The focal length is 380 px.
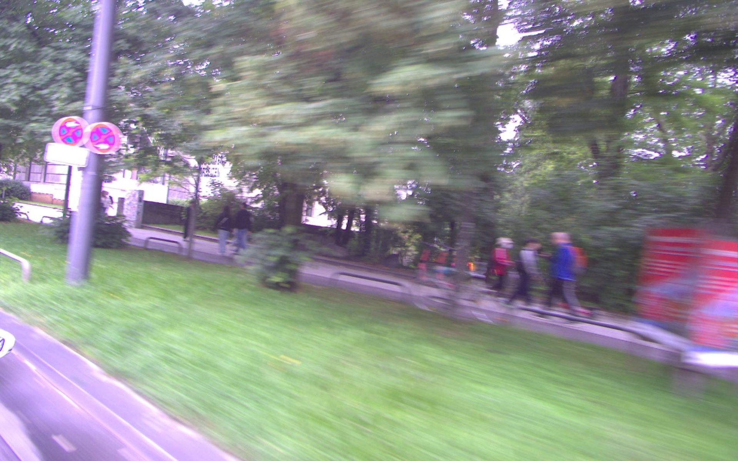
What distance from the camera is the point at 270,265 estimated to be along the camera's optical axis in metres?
6.38

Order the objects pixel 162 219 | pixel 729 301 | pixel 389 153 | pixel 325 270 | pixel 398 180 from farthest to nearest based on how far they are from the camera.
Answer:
pixel 162 219 > pixel 325 270 > pixel 729 301 > pixel 389 153 > pixel 398 180

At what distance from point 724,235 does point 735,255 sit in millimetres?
202

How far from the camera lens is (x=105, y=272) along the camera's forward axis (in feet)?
21.0

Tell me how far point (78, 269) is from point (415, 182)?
4889 mm

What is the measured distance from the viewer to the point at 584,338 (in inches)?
242

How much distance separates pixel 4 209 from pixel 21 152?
2830mm

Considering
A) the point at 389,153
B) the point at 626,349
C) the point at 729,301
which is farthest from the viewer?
the point at 626,349

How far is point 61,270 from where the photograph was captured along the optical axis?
6308 millimetres

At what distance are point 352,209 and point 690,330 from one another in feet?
11.5

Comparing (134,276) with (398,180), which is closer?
(398,180)

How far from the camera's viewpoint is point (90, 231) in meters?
5.38

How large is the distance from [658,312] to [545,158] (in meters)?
2.13

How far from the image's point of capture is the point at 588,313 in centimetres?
877

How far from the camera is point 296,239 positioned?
693 cm

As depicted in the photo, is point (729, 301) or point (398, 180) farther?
point (729, 301)

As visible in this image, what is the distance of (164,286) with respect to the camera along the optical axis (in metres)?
6.15

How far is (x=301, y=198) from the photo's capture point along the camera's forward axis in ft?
22.9

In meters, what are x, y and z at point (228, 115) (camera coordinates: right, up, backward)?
(-1.73, 1.47, -4.62)

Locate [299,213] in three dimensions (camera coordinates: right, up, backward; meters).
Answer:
(-1.31, 0.49, -6.95)

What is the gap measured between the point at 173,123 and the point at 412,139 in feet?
23.6

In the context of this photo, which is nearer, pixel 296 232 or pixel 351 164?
pixel 351 164

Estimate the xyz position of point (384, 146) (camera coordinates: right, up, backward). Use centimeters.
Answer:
(13, 82, -343)
